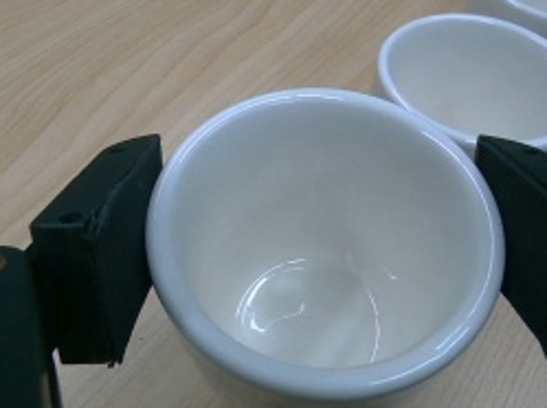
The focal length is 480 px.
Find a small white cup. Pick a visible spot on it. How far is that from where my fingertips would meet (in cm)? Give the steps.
Where the fingertips would meet: at (309, 166), depth ≈ 10.8 cm
Small white cup: at (324, 240), depth ≈ 13.6 cm
Ahead = object depth - fingertip depth = 13.6 - 10.8 = 2.8 cm
Right of the fingertips ≈ 0.5 cm
Down from the fingertips ≈ 2.0 cm
Straight-line distance = √(ahead² + right² + down²) = √(2.8² + 0.5² + 2.0²) = 3.5 cm
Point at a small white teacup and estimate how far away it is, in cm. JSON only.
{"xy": [473, 71], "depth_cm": 16.7}
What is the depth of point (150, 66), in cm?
24.9
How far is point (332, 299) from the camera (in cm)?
13.3
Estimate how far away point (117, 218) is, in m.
0.080
